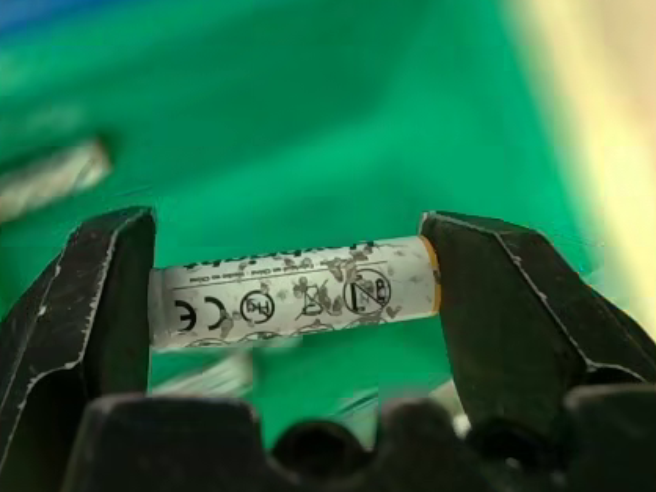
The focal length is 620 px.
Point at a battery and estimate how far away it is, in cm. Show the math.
Position in the image: (215, 304)
Edge pixels: (288, 252), (298, 334)
Size in pixels = √((298 − 288)² + (334 − 252)²) = 83 px
Actual size ≈ 1.4 cm
Distance from the camera = focal length × actual size ÷ size in pixels = 620 × 1.4 ÷ 83 = 10.5 cm
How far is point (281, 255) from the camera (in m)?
0.106
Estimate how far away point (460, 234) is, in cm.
9.6
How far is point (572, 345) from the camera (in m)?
0.065
